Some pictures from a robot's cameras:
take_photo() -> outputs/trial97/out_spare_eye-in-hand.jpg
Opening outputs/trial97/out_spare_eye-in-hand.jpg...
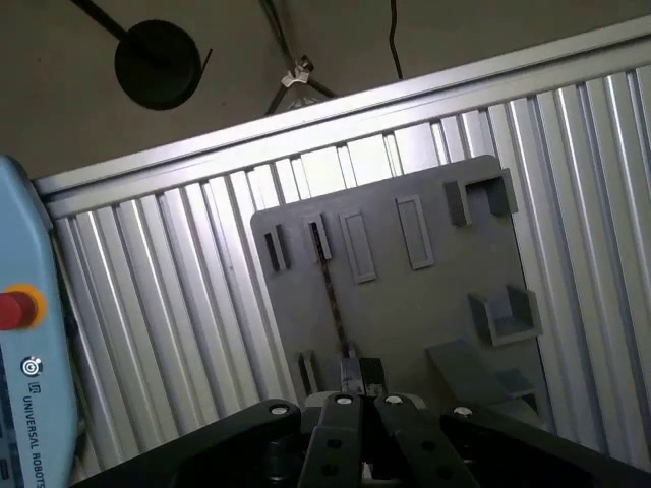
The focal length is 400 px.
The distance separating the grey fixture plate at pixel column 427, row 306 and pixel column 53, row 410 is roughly three hundred fifteen millimetres.
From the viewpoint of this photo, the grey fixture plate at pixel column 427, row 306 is three hundred thirty millimetres away.
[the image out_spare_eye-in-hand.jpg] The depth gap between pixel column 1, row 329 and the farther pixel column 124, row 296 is forty-eight millimetres.
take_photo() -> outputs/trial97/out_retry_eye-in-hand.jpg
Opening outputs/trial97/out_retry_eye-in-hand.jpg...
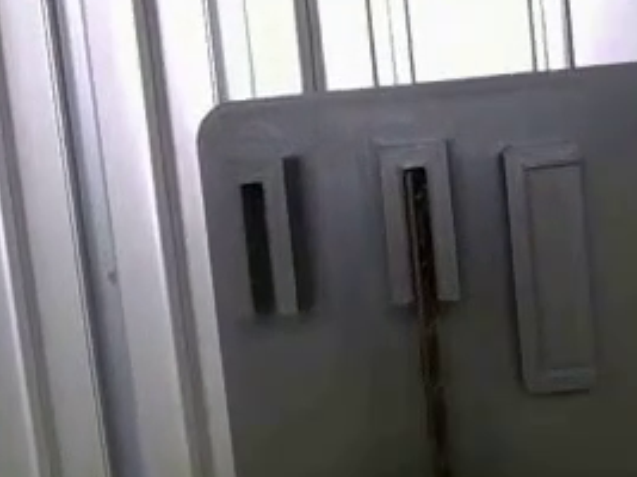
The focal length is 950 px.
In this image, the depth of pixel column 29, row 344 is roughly two hundred forty-seven millimetres.
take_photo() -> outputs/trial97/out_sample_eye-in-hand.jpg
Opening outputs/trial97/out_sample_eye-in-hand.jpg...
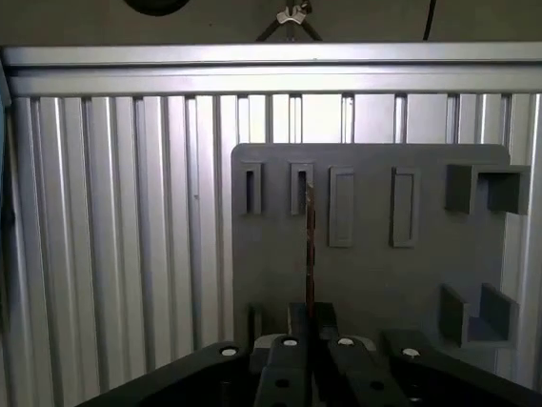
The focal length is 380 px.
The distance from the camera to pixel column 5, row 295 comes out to three hundred five millimetres.
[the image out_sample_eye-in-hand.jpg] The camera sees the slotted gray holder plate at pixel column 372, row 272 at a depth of two hundred eighty-five millimetres.
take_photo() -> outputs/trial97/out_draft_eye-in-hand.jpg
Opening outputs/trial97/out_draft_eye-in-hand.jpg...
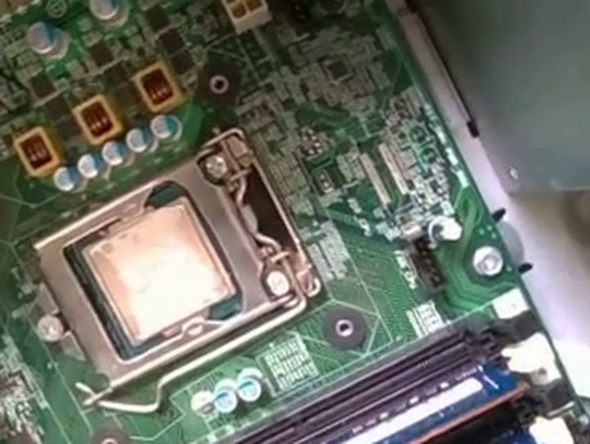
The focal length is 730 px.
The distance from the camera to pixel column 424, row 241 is one hundred ninety-two millimetres.
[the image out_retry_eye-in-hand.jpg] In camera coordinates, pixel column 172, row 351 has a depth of two hundred forty-two millimetres.
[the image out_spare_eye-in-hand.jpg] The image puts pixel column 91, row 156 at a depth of one thousand one hundred fifty-eight millimetres.
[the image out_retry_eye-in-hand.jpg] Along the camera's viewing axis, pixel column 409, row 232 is two hundred eight millimetres out.
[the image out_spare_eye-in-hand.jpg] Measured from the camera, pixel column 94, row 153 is one thousand one hundred fifty-six millimetres away.
